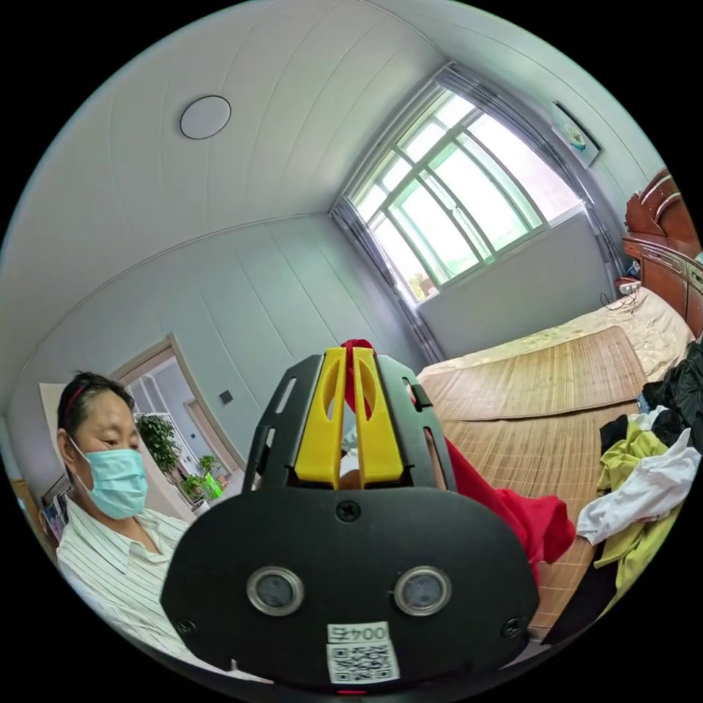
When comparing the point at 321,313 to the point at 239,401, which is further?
the point at 321,313

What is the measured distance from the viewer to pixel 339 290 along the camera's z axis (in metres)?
2.695

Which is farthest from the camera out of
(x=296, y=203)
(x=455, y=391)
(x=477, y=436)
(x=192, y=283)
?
(x=296, y=203)

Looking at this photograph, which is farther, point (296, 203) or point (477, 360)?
point (296, 203)

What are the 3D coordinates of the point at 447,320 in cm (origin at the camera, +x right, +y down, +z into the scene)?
(124.0, -51.4, 256.0)

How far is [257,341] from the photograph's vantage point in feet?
6.774

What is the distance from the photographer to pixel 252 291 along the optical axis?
7.059ft

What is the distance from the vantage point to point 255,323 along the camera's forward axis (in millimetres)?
2097

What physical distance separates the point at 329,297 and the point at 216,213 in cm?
181.3

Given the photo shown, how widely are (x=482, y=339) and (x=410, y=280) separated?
1.323 m

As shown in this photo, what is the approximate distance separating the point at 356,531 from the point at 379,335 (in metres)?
2.795

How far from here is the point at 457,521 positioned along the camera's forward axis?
0.040 metres

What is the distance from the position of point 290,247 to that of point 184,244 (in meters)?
1.441

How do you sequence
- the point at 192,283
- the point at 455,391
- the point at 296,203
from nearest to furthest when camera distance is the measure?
the point at 455,391 < the point at 192,283 < the point at 296,203

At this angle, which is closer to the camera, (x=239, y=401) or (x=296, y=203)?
(x=239, y=401)

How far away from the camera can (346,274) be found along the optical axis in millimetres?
2817

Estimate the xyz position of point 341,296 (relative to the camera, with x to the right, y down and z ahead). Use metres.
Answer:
(-0.174, -0.830, 2.680)

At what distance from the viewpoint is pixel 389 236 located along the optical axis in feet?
8.936

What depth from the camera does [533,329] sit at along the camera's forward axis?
1.704 m

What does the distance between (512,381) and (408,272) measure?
7.460 ft

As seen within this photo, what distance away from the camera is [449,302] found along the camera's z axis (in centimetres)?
241.6

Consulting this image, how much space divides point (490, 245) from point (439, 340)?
4.781 ft

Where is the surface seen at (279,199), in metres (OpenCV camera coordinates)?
(-1.008, -2.130, 2.160)
